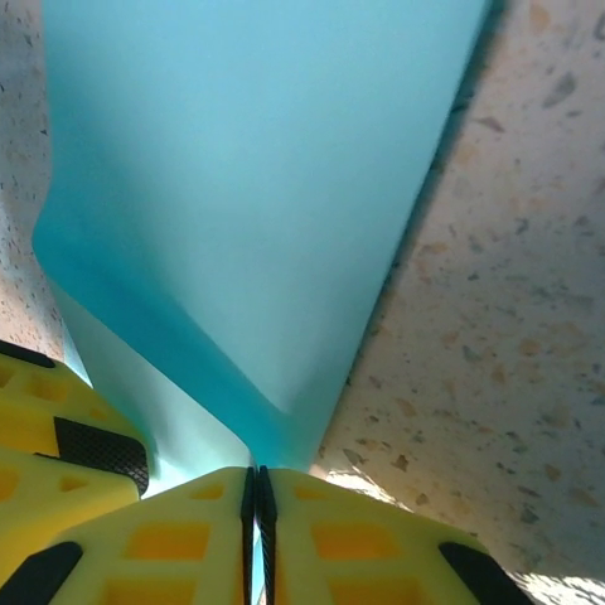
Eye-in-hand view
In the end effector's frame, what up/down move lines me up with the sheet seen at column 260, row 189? 53 millimetres up
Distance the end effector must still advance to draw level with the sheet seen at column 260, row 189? 15 millimetres
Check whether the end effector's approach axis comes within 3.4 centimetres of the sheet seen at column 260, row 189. no
